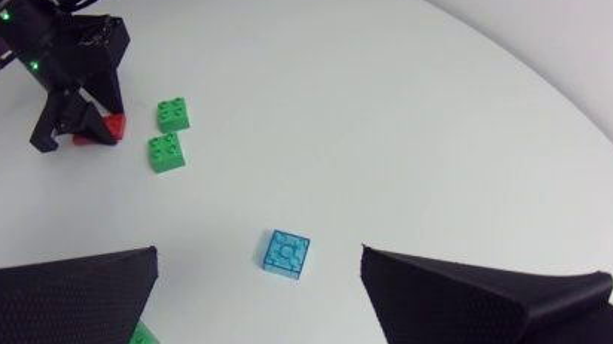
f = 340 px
From the lens, the blue brick located at (287, 246) is about 0.268 meters away.
To grasp the blue brick located at (287, 246), the gripper must open about 0.031 meters.
Judging by eye, the small green brick located at (173, 110) is 0.355 meters from the camera.
